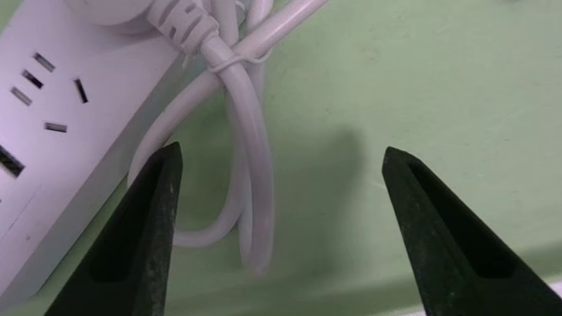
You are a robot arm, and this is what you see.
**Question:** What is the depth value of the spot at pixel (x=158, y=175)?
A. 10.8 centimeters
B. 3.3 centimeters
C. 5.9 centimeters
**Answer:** A

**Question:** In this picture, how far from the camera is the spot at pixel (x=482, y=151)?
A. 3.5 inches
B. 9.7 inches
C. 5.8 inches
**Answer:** C

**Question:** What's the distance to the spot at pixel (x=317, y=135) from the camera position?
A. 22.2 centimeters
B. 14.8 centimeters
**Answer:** B

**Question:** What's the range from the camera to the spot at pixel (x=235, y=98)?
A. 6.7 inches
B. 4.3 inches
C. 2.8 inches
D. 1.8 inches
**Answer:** B

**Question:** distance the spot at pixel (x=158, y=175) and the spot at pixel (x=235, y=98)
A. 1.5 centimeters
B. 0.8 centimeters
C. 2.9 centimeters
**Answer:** C

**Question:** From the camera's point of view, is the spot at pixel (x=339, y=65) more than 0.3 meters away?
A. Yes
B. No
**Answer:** B

